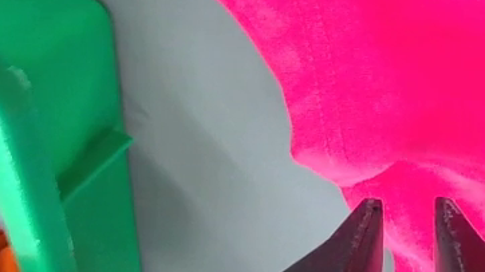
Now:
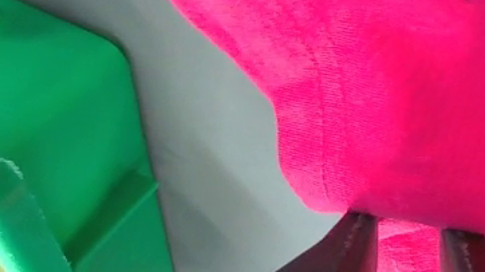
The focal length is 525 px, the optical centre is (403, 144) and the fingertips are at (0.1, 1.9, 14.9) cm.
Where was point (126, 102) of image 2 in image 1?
[106, 57]
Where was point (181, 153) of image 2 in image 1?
[153, 112]
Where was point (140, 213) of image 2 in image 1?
[112, 167]
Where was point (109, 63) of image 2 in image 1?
[92, 20]
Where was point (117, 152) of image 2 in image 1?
[95, 107]
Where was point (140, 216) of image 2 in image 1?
[112, 169]
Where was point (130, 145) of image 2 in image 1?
[107, 103]
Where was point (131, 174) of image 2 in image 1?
[107, 131]
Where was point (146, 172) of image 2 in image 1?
[121, 130]
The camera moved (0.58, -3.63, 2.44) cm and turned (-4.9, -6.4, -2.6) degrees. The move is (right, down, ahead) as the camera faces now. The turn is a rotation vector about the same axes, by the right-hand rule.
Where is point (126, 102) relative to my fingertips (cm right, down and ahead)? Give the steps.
Same point in image 1: (106, 57)
Lens distortion: small
With the camera's turn undone = (106, 57) rotated by (4.9, 6.4, 2.6) degrees = (179, 4)
Disparity in y = 4 − 102 = -98 px
Pixels from centre = 4 − 144 = -140 px
Depth = (focal length × move down − pixels from centre × move ahead) / disparity = (525 × (-3.63) − (-140) × 2.44) / (-98) = (-1905.75 − (-341.6)) / (-98) = -1564.15 / (-98) = 16.0 cm
Right of the camera = (x − centre x) × depth / focal length = (126 − 403) × 16.0 / 525 = -8.4 cm
Down from the camera = (y − centre y) × depth / focal length = (102 − 144) × 16.0 / 525 = -1.3 cm
Offset = (right, down, depth) − fingertips = (-8.4, -1.3, 16.0) − (0.1, 1.9, 14.9) = (-8.5, -3.2, 1.1) cm
Would closing now pinch that exact spot? no
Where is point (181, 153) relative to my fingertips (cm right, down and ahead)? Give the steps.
Same point in image 1: (153, 112)
Lens distortion: small
With the camera's turn undone = (153, 112) rotated by (4.9, 6.4, 2.6) degrees = (222, 59)
Disparity in y = 59 − 153 = -94 px
Pixels from centre = 59 − 144 = -85 px
Depth = (focal length × move down − pixels from centre × move ahead) / disparity = (525 × (-3.63) − (-85) × 2.44) / (-94) = (-1905.75 − (-207.4)) / (-94) = -1698.35 / (-94) = 18.1 cm
Right of the camera = (x − centre x) × depth / focal length = (181 − 403) × 18.1 / 525 = -7.7 cm
Down from the camera = (y − centre y) × depth / focal length = (153 − 144) × 18.1 / 525 = 0.3 cm
Offset = (right, down, depth) − fingertips = (-7.7, 0.3, 18.1) − (0.1, 1.9, 14.9) = (-7.8, -1.6, 3.2) cm
Would closing now pinch that exact spot? no
